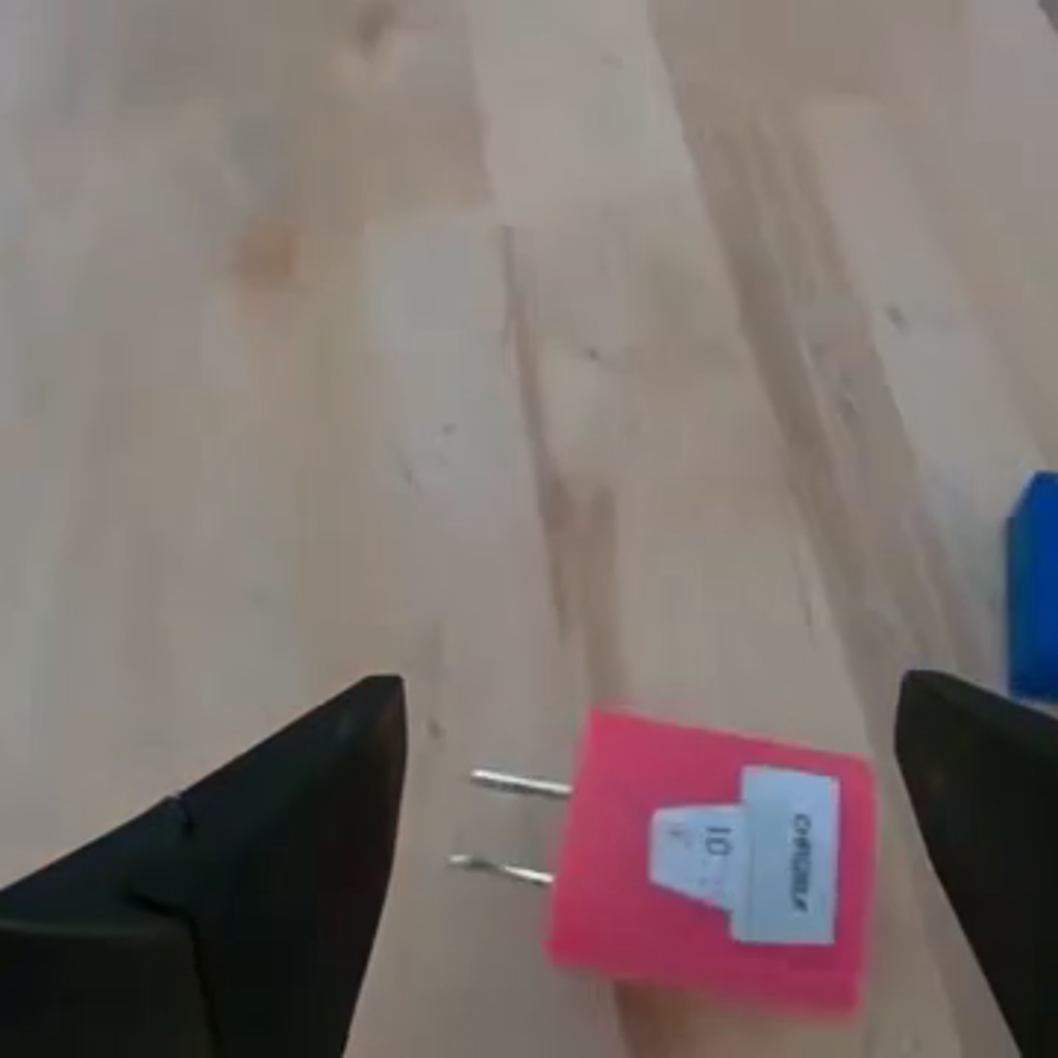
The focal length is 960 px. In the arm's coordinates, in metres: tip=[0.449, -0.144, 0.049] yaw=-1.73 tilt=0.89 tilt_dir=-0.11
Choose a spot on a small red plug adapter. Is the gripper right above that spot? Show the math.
Small red plug adapter: pixel (715, 862)
Spot straight below the gripper: (647, 758)
Offset right in the image ≈ 0.008 m
Offset up in the image ≈ -0.014 m
Image right, in the arm's axes = (cos(yaw), sin(yaw)) = (cos(-1.73), sin(-1.73)) = (-0.159, -0.987)
Image up, in the arm's axes = (-sin(yaw), cos(yaw)) = (0.987, -0.159)
Move = offset right * image right + offset up * image up = 0.008 * (-0.159, -0.987) + (-0.014) * (0.987, -0.159) = (-0.015, -0.006) m
Goal = tip + move = (0.449, -0.144) + (-0.015, -0.006) = (0.434, -0.150) m
Distance to move = sqrt((-0.015)^2 + (-0.006)^2) = 0.016 m
Lined up (within 0.02 m)? 0.016 < 0.02, so yes
